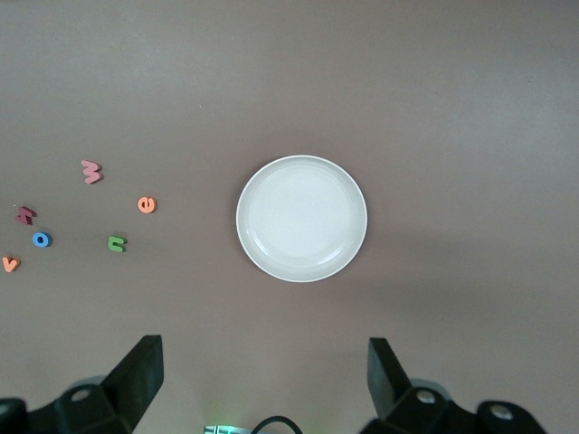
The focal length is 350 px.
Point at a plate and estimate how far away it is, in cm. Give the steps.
Pixel: (302, 214)
Edges: (236, 218), (366, 218)
Size in pixels = 366 - 236 = 130 px
Real size ≈ 19.8 cm
Depth = focal length × real size / size in pixels = 350 × 19.8 / 130 = 53.3 cm
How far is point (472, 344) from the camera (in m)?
0.599
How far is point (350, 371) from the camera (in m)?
0.617
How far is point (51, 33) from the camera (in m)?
0.497
